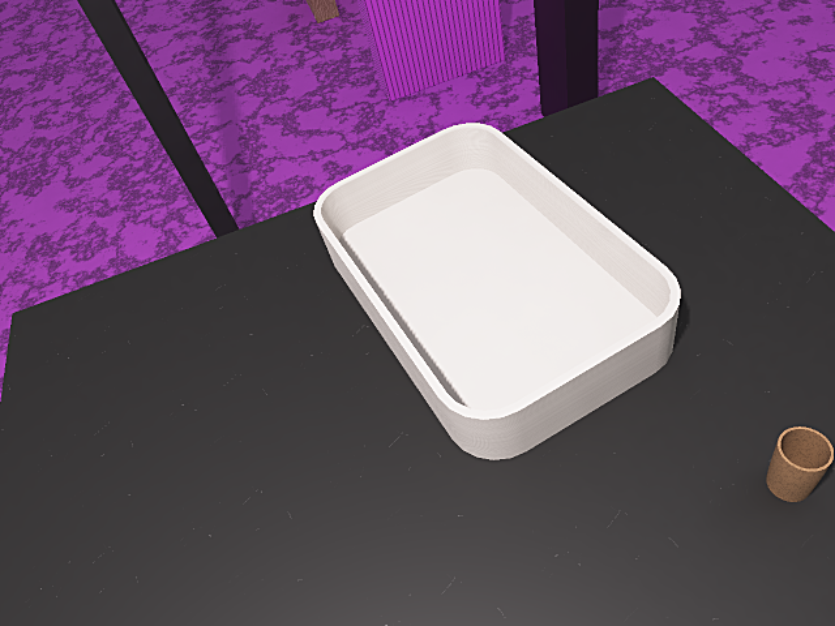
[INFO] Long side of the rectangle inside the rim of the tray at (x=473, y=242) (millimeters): 378
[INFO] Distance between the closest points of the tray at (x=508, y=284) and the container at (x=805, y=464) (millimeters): 128
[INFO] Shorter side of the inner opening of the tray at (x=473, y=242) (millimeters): 234
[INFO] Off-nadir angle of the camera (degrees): 41
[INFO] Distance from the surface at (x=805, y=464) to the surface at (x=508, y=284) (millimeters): 332
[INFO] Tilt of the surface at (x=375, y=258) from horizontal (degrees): 0
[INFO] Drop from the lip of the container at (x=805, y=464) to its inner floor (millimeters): 53
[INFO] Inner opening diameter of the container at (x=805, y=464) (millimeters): 34
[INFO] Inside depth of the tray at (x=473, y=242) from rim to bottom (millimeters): 65
